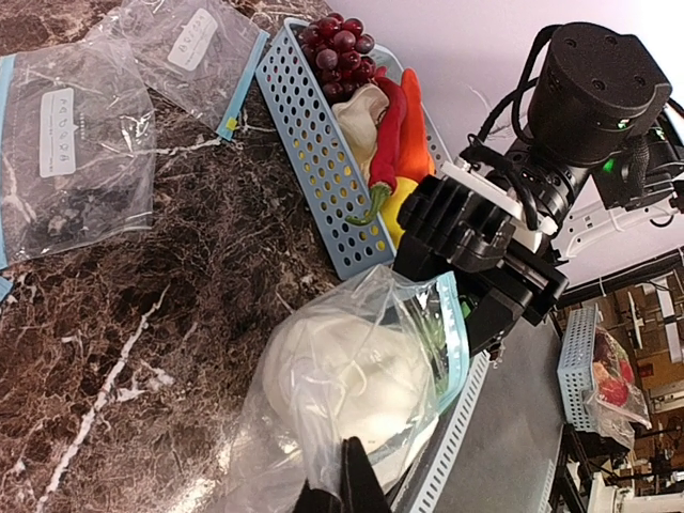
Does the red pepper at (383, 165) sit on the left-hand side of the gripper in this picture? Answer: No.
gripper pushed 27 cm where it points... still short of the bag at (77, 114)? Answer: No.
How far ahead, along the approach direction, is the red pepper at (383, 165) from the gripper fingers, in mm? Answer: 260
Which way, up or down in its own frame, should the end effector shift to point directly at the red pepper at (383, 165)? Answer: up
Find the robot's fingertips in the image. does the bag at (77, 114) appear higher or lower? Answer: Higher.
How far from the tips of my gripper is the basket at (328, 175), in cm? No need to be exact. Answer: 29
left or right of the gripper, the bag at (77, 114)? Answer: left
